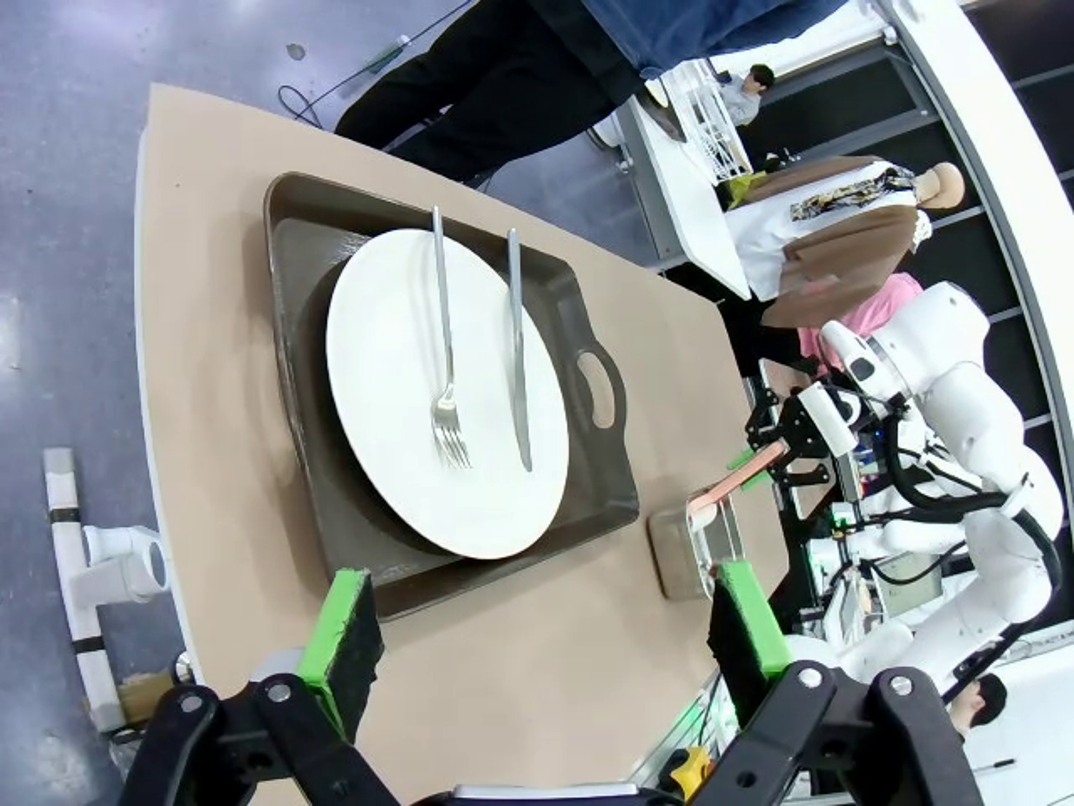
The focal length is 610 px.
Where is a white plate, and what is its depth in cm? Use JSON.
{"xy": [490, 511], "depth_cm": 44.0}
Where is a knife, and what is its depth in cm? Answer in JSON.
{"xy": [512, 235], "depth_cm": 54.1}
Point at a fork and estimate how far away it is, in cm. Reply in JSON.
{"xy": [445, 412], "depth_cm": 43.4}
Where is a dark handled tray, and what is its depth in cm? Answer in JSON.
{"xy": [319, 219], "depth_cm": 39.7}
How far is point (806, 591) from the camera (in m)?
1.991
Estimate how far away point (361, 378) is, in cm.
37.7
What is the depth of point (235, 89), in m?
1.389
